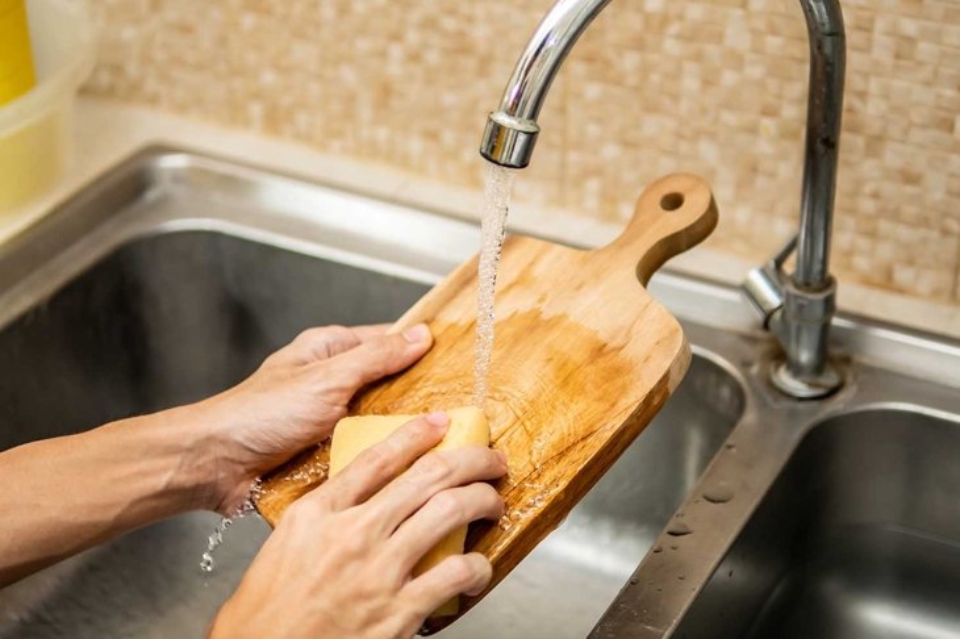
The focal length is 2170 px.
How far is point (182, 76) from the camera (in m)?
1.476
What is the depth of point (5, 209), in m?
1.389
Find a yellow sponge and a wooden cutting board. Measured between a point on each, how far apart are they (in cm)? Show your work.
Yellow sponge: pixel (380, 430), depth ~ 111.1 cm
Wooden cutting board: pixel (545, 367), depth ~ 115.2 cm
Gap in the image plane ~ 9.1 cm
Depth gap = 115.2 - 111.1 = 4.1 cm
Total distance = sqrt(gap in the image plane**2 + depth gap**2) = sqrt(9.1**2 + 4.1**2) = 10.0 cm
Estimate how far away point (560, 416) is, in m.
1.115
